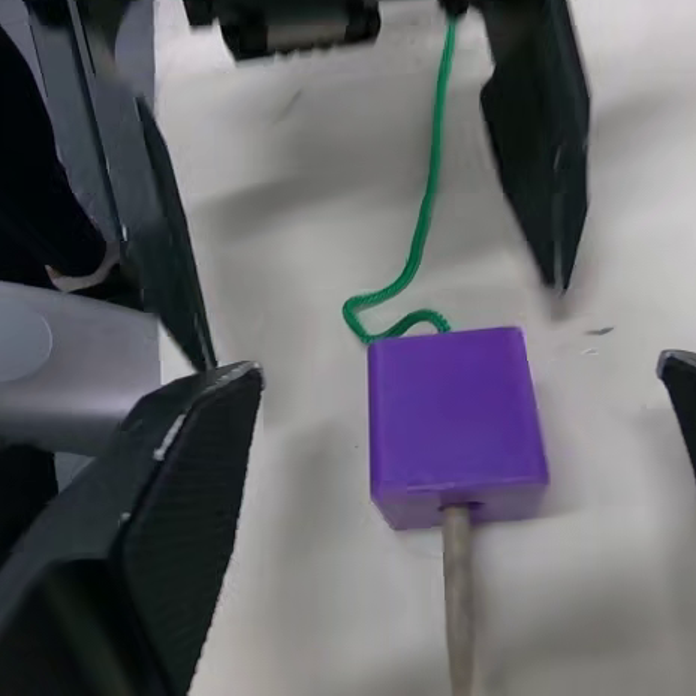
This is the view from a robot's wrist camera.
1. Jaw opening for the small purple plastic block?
2.8cm.
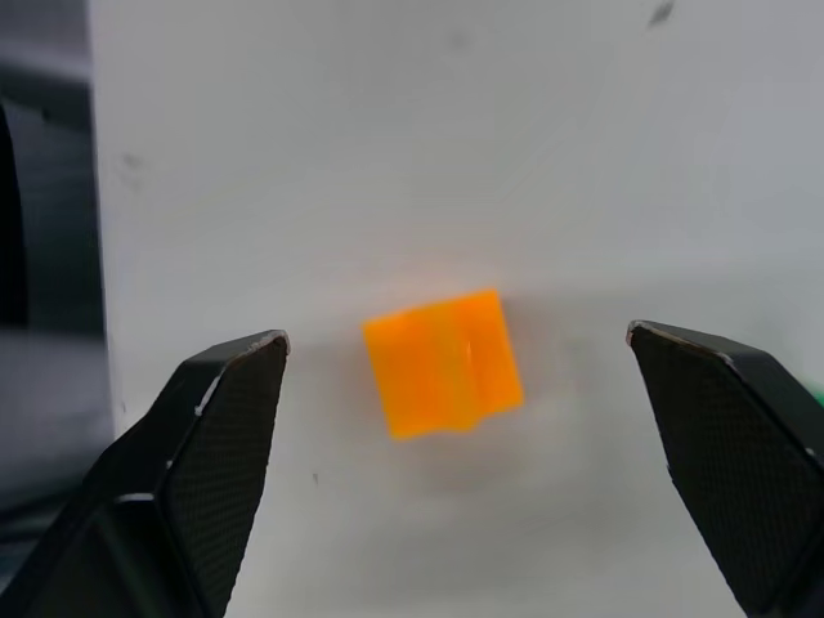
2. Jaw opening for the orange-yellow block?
3.1cm.
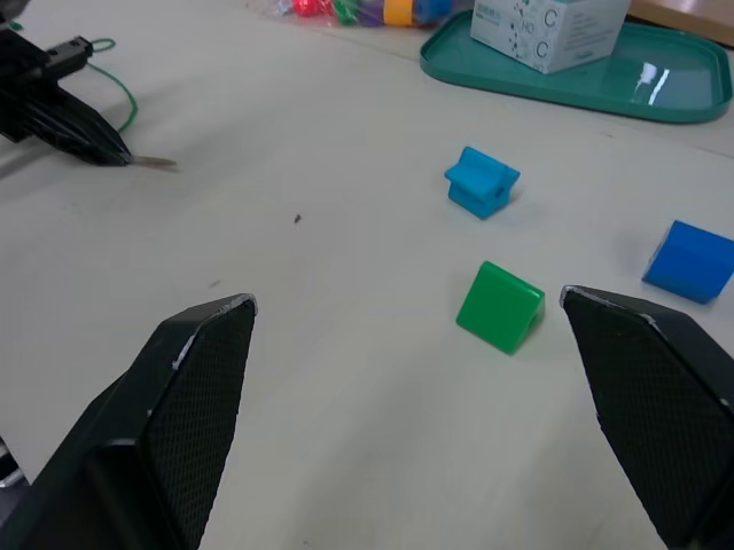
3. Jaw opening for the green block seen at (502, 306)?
3.0cm.
